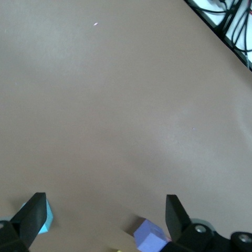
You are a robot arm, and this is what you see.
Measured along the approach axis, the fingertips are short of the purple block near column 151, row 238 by 13.4 in.
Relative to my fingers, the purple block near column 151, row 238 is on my right.
